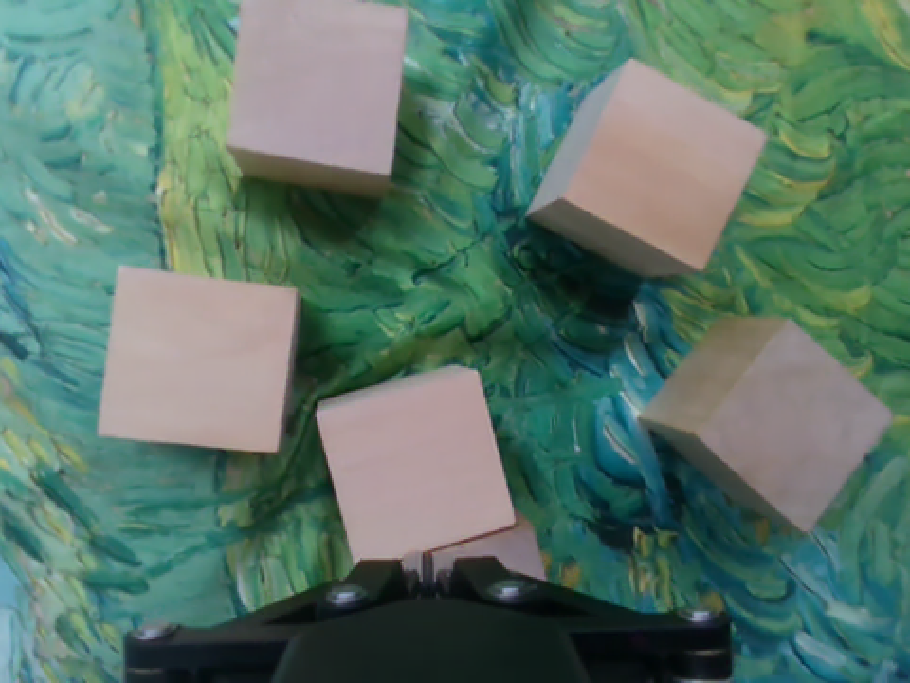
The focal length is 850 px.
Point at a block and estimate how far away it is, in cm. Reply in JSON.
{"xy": [764, 410], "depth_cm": 32.0}
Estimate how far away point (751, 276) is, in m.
0.376
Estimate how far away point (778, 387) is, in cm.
32.0
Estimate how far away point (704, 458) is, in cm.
34.4
